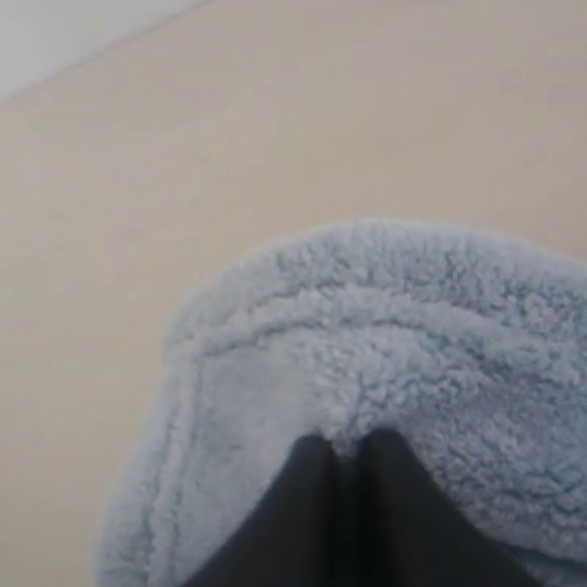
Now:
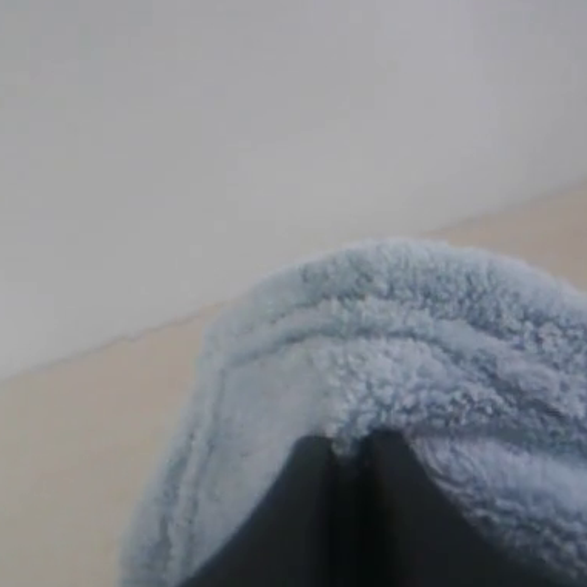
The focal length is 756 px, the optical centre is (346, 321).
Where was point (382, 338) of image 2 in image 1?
moved
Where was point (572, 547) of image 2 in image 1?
moved
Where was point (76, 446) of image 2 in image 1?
[80, 183]
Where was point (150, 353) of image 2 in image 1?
[158, 70]
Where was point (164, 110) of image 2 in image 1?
out of view
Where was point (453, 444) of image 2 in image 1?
moved
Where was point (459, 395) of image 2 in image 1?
moved
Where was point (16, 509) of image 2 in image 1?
[22, 253]
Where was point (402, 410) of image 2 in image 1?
moved
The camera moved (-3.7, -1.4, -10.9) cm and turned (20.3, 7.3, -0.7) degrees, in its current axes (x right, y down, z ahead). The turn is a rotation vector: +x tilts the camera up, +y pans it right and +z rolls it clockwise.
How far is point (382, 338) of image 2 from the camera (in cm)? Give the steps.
Match in image 1: it moved, so can't triangulate
Depth by eye: about 12.6 cm
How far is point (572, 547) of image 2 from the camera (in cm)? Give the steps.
Match in image 1: it moved, so can't triangulate
Depth by eye: about 11.8 cm
